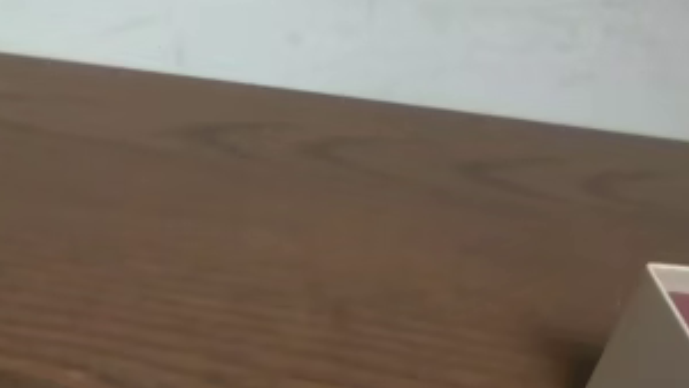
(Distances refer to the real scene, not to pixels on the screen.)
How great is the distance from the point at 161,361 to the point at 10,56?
362 millimetres

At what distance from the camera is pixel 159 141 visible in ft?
1.656

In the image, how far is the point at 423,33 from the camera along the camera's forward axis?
1.960 ft

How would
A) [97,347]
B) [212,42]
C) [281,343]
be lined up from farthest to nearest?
[212,42] → [281,343] → [97,347]

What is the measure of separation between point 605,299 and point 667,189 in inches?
6.89

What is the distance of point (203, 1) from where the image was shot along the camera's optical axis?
57.2 centimetres

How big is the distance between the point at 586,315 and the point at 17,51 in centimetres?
46.6

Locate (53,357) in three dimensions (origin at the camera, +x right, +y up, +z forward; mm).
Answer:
(-130, -73, 322)

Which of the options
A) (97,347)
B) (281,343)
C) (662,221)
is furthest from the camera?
(662,221)

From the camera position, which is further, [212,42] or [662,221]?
[212,42]

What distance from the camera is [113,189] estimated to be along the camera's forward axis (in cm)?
44.4

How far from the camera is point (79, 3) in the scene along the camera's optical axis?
567 mm

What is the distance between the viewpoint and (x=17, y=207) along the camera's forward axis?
410 mm

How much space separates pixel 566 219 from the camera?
0.512 meters

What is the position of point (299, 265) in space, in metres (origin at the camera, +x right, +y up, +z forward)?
(-0.026, -0.040, 0.415)

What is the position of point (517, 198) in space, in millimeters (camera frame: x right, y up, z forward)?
(117, -3, 525)

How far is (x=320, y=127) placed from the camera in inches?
22.20

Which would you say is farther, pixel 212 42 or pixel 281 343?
pixel 212 42

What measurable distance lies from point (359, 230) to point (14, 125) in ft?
0.802

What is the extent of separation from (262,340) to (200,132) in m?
0.216

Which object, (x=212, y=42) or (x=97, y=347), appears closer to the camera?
(x=97, y=347)

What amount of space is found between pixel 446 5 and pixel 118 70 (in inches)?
10.44

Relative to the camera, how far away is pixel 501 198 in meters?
0.521
